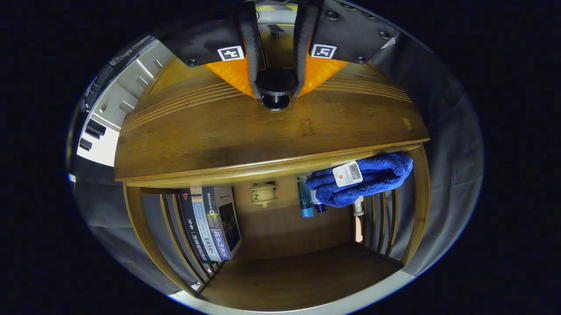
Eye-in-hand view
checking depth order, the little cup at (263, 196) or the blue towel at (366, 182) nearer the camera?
the blue towel

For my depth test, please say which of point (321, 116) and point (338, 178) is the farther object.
point (338, 178)

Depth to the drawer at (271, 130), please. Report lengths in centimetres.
approximately 13.8 centimetres

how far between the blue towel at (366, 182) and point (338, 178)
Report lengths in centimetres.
approximately 5.0 centimetres

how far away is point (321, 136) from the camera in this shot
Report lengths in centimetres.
approximately 13.9 centimetres

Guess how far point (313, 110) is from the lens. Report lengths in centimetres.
approximately 14.6 centimetres

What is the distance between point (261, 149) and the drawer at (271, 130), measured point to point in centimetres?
approximately 2.3 centimetres

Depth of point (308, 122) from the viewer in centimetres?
approximately 14.2 centimetres

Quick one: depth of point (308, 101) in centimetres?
approximately 14.9 centimetres

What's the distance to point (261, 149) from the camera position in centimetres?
approximately 13.3 centimetres

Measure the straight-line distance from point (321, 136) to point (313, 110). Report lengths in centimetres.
approximately 3.5 centimetres

